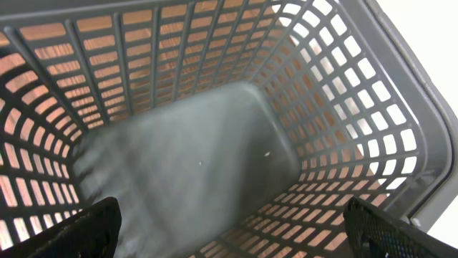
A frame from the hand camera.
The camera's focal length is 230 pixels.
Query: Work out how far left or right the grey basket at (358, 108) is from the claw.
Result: right by 0.181 m
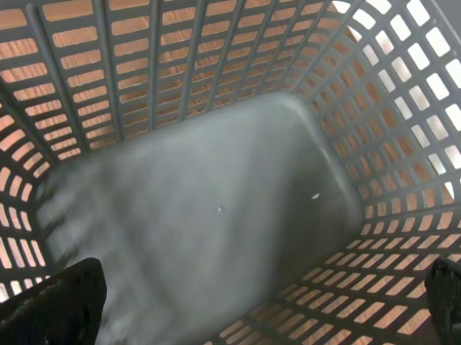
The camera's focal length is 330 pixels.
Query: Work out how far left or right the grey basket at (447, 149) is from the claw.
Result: right by 0.190 m
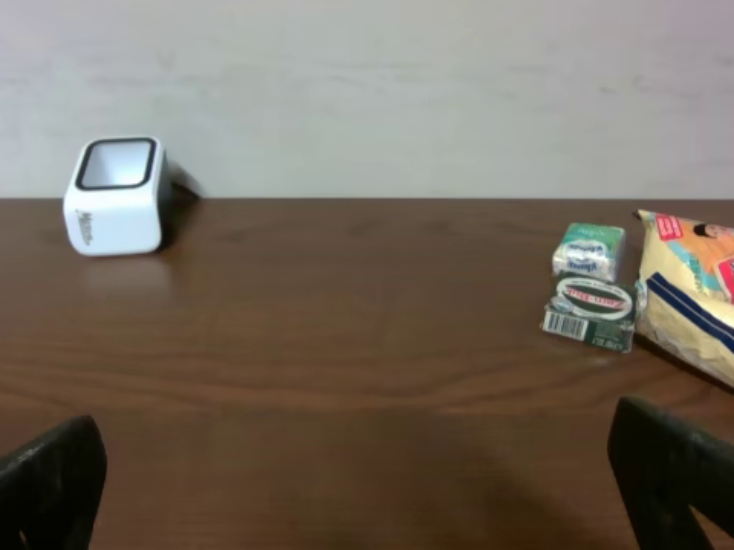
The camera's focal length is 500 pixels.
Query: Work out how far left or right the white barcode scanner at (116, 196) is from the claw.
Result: left by 0.217 m
